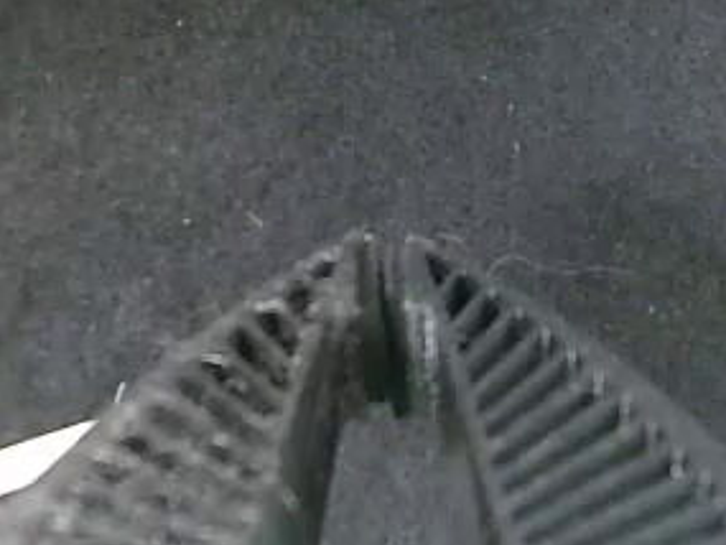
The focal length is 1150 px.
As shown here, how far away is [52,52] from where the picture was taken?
0.184m

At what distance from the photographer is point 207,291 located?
0.176 metres

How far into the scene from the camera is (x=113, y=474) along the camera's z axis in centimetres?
10.2

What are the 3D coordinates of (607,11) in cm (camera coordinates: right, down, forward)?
(3.9, -4.2, 18.2)

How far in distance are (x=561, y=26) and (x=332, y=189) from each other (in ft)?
0.149

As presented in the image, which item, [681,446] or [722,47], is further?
[722,47]

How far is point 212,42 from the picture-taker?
7.21 inches

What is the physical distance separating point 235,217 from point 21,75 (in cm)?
4.1

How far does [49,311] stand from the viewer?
0.176m

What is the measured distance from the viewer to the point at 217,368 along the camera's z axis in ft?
0.378

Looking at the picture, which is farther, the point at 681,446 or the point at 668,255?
the point at 668,255

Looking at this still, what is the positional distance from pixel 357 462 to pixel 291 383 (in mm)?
59

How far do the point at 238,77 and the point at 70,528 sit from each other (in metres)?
0.098

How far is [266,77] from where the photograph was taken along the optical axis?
182 mm

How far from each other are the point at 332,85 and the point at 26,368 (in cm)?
6.1

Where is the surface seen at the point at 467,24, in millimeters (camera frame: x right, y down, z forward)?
(17, -40, 182)

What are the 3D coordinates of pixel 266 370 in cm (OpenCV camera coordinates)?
(-0.9, 0.9, 11.7)

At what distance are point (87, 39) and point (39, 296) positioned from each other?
0.041 m

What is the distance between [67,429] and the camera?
17.3 centimetres

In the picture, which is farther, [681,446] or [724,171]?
[724,171]

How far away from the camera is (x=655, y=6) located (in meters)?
0.181
